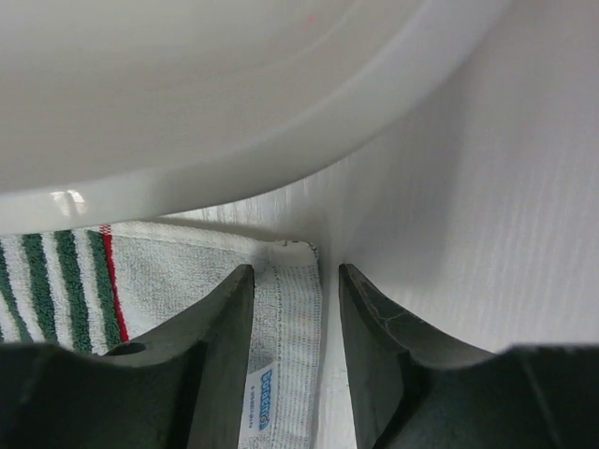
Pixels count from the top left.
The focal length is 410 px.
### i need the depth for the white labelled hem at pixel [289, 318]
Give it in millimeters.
165 millimeters

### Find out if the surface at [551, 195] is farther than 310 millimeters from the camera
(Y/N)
N

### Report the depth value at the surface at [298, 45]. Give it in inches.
5.0 inches

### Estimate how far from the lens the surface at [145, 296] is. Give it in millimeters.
170 millimeters

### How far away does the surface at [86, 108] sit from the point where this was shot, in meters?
0.144 meters

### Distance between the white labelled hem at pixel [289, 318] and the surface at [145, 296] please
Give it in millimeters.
62 millimeters

